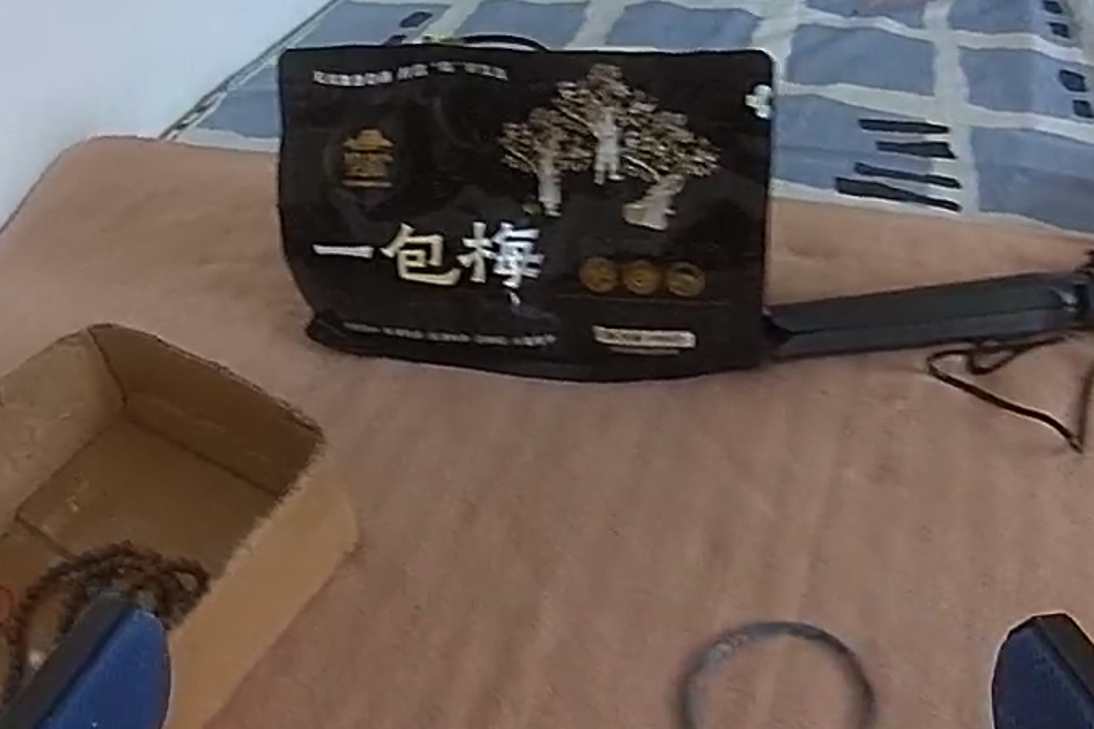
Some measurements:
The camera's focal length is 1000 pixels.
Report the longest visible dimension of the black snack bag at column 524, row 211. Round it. 9 inches
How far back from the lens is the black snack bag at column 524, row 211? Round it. 18 inches
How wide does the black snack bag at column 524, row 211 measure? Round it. 6 inches
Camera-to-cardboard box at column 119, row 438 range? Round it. 18 inches
